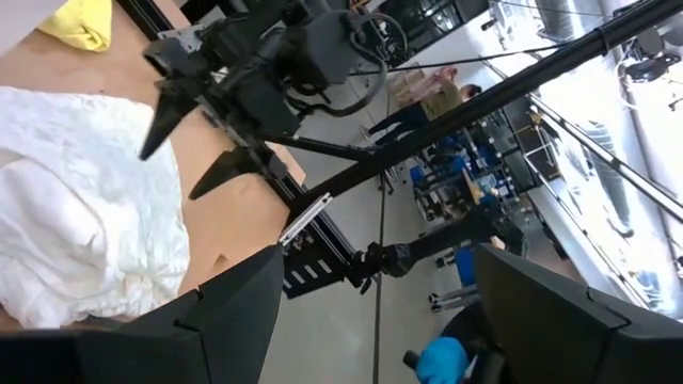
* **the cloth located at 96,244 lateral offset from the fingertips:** Left by 219 mm.
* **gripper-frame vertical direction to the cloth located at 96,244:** Down.
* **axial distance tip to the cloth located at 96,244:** 159 mm.
